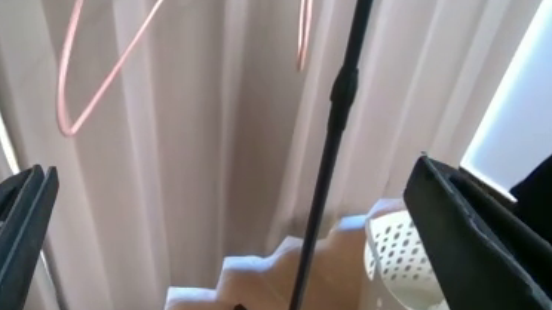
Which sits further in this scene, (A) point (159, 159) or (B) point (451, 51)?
(B) point (451, 51)

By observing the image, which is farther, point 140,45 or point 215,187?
point 215,187

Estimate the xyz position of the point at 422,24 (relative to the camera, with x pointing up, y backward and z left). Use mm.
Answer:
(295, -1207, -322)

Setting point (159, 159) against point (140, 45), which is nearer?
point (140, 45)

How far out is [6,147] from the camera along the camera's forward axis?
0.694m

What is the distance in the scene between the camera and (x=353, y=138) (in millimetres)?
1311

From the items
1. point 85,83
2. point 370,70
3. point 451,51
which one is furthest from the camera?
point 451,51

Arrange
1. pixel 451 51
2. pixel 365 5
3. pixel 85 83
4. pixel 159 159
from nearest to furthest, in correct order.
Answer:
pixel 365 5 → pixel 85 83 → pixel 159 159 → pixel 451 51

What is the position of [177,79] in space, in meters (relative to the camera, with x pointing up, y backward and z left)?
(0.140, -0.894, 0.185)

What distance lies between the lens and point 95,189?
0.911 meters

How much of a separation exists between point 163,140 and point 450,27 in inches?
30.16

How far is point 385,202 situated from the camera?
1670 millimetres

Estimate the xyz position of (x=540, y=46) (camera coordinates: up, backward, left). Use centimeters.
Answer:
(29.7, -153.0, -72.7)

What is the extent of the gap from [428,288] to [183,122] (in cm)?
87.2

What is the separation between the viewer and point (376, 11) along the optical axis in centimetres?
107.7

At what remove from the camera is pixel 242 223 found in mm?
1309

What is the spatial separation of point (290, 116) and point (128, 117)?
0.405 meters

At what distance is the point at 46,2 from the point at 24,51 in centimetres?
7.8

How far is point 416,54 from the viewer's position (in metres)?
1.263

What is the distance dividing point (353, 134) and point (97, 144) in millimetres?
681

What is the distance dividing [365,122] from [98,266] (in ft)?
2.466

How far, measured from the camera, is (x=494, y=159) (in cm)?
173.5

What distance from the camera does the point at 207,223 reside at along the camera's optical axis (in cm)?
115.0
